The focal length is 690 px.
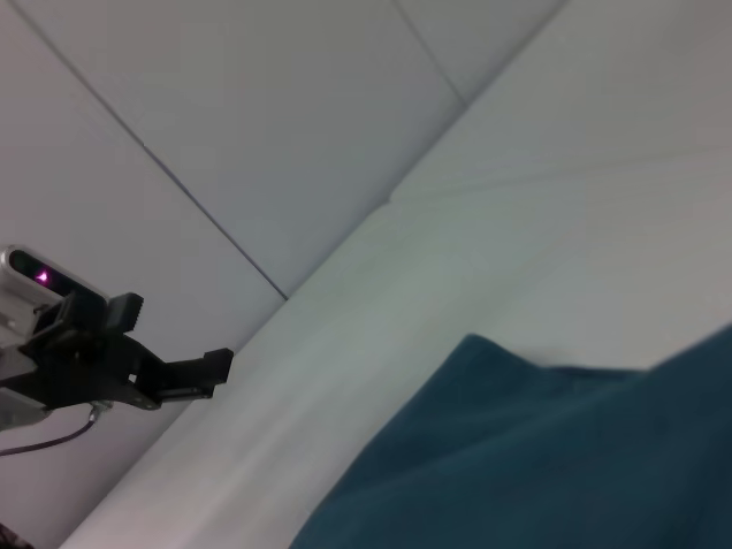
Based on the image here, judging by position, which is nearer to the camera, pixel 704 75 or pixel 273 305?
pixel 704 75

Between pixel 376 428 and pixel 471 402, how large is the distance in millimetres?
99

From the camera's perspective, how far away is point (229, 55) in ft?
2.87

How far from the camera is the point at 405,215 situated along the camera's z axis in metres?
0.84

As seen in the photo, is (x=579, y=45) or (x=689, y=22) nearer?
(x=689, y=22)

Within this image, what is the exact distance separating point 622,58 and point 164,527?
665 millimetres

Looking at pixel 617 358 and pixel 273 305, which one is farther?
pixel 273 305

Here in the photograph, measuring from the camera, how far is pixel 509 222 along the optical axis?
631 mm

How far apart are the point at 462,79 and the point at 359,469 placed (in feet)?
2.49

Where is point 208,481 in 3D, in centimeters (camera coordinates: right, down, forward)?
(-14.3, 18.9, 63.8)

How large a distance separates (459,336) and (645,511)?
25.3 centimetres

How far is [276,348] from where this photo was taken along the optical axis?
795 mm

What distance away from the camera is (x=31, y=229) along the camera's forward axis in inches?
30.86

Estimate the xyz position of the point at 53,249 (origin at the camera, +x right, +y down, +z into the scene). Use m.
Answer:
(-0.351, -0.028, 0.795)

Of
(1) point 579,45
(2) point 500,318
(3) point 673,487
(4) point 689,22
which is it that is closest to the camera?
(3) point 673,487

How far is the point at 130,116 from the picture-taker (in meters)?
0.82

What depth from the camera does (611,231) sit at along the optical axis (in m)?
0.50

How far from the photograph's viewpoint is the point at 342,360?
25.29 inches

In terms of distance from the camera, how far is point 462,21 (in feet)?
3.37

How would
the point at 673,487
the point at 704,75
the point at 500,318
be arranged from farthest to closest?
the point at 704,75 > the point at 500,318 > the point at 673,487

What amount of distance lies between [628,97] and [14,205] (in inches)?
25.61

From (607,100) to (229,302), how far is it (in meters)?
0.50

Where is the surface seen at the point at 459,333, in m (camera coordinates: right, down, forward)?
(0.072, 0.045, 0.533)
